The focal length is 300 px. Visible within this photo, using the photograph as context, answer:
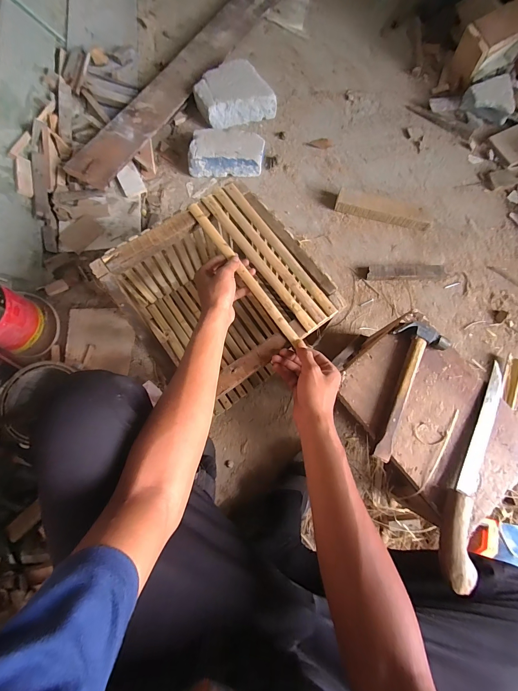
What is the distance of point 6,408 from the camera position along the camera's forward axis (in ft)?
1.76

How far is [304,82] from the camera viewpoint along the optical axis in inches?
38.44

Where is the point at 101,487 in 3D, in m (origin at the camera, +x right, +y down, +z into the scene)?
(-0.177, 0.160, 0.334)

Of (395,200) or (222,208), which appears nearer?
(222,208)

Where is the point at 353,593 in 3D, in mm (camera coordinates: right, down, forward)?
(99, 262, 313)

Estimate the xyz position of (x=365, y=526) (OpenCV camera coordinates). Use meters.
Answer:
(0.122, 0.207, 0.339)

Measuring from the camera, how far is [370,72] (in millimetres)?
1001

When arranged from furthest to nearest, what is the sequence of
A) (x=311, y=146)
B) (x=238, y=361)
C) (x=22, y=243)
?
(x=311, y=146) > (x=22, y=243) > (x=238, y=361)

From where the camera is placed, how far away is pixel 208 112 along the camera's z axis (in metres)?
0.87

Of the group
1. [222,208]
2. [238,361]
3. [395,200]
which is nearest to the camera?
[238,361]

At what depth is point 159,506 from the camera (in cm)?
29.8

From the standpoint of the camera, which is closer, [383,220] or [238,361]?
[238,361]

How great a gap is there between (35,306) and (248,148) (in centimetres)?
69.7

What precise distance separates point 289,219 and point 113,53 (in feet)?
2.62

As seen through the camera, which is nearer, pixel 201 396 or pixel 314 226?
pixel 201 396

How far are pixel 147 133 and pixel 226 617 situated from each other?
3.576 feet

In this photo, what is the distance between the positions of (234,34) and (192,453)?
133.7 cm

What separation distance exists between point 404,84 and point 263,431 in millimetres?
1203

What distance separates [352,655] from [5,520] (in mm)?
680

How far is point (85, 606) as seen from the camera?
8.09 inches

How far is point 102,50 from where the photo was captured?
938mm

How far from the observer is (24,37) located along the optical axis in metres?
0.88

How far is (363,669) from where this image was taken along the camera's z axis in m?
0.28
